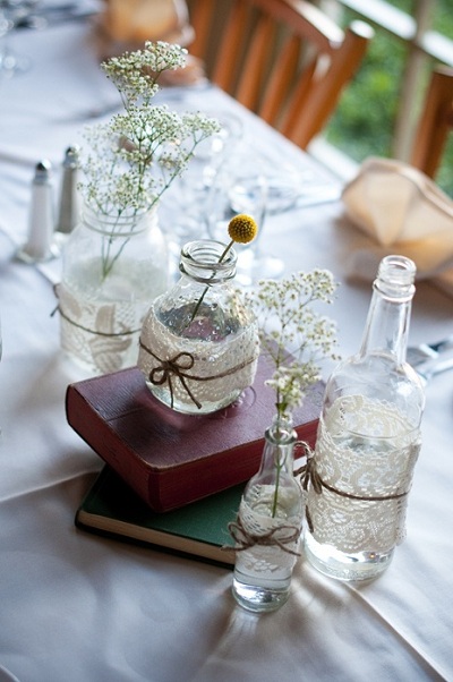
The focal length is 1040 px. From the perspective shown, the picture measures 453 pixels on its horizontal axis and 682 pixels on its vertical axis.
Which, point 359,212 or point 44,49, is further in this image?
point 44,49

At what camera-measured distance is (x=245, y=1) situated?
7.54 ft

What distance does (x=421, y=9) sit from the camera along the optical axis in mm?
2721

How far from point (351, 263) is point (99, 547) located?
0.66 m

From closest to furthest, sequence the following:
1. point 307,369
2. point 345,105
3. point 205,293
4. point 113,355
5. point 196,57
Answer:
1. point 307,369
2. point 205,293
3. point 113,355
4. point 196,57
5. point 345,105

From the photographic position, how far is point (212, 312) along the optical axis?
40.6 inches

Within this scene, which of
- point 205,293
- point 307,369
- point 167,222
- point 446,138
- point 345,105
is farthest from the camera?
point 345,105

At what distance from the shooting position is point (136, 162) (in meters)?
1.07

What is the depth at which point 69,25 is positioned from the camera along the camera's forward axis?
83.8 inches

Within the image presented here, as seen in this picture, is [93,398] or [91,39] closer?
[93,398]

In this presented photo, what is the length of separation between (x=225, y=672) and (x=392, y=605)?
184 mm

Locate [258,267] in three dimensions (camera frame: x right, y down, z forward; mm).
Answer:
(46, -103, 1465)

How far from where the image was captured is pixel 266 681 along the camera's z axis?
0.88m

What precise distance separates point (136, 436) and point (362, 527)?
234mm

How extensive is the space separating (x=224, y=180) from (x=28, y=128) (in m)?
0.46

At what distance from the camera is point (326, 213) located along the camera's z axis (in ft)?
5.39

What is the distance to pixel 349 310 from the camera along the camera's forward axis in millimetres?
1419

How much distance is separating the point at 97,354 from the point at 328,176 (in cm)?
69

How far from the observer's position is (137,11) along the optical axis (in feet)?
6.66

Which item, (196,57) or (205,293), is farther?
(196,57)

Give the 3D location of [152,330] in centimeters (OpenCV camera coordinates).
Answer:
(-7, -1, 104)

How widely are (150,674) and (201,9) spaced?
6.29ft

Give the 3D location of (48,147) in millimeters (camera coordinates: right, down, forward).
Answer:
(-296, -320, 1720)
